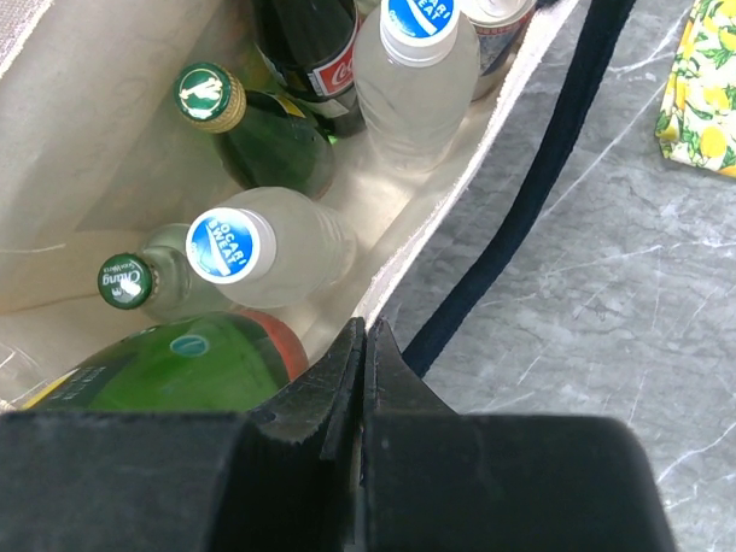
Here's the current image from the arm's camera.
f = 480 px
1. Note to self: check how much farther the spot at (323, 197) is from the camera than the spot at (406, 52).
0.198 m
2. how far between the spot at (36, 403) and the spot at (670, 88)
0.435 m
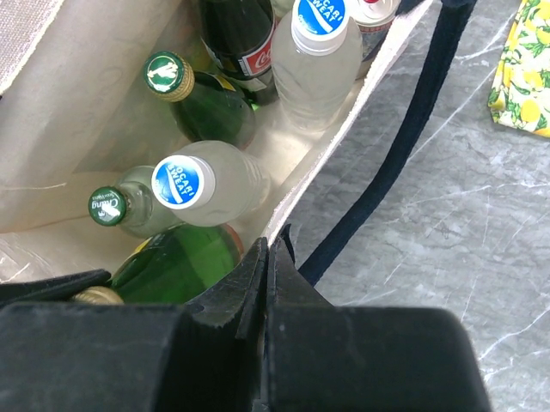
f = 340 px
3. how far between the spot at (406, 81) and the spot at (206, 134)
0.231 m
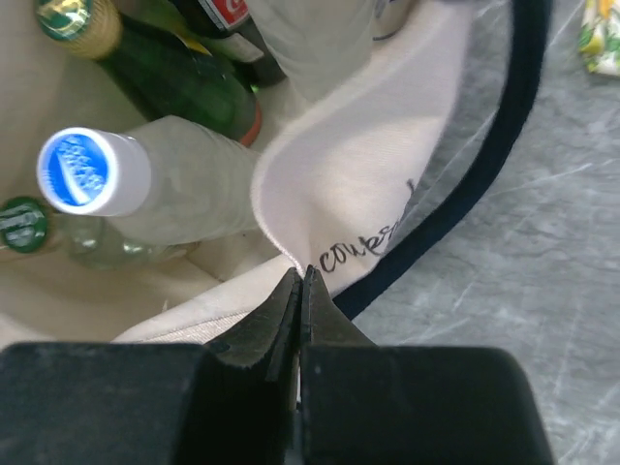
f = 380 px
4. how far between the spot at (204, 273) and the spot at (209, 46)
0.188 m
